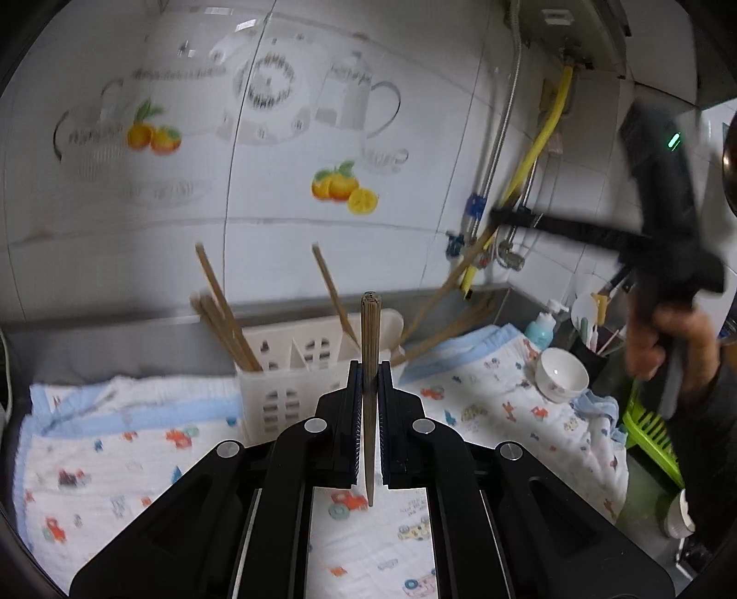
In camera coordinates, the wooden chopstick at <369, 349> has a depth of 11.2 cm.
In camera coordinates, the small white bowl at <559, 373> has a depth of 50.2 cm.
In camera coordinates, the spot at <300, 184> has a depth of 30.9 cm.
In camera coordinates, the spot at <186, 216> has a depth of 25.4 cm.
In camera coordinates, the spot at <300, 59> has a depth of 22.2 cm.
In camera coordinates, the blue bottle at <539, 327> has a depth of 54.8 cm.
